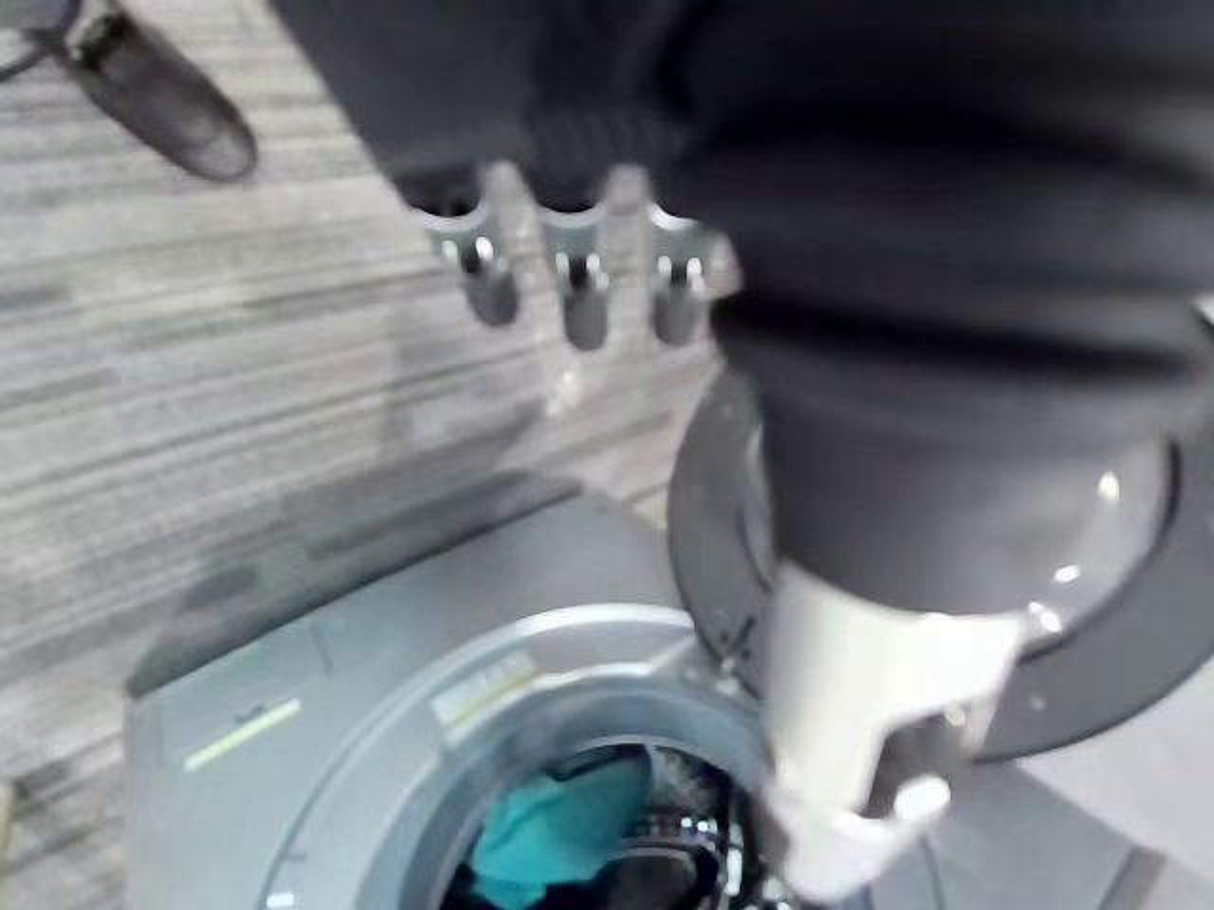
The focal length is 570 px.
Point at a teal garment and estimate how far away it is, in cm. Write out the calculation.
Position in the image: (551, 833)
Endpoints: (471, 869), (648, 791)
Span in the image = √((648 − 471)² + (869 − 791)²) = 193 px
Physical span ≈ 16.0 cm
Depth = focal length × physical span ÷ span in the image = 570 × 16.0 ÷ 193 = 47.3 cm
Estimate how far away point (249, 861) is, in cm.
41.0
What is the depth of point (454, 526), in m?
0.724
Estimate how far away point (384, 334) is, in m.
0.588
